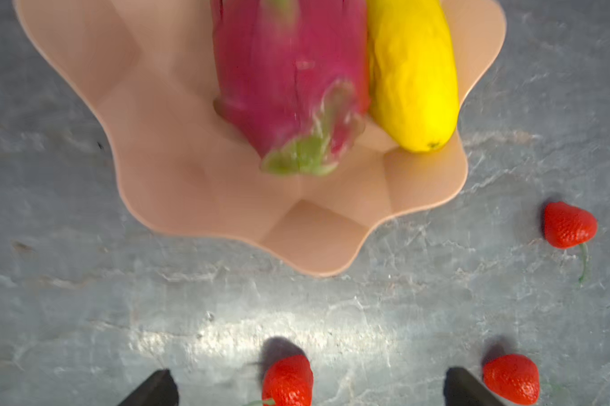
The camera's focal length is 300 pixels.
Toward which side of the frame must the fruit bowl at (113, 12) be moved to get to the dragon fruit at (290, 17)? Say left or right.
Right.
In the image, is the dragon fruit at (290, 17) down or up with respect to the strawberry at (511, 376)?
Up.
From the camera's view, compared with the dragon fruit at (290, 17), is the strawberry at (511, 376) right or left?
Right.
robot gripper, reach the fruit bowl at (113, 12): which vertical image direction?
Up.
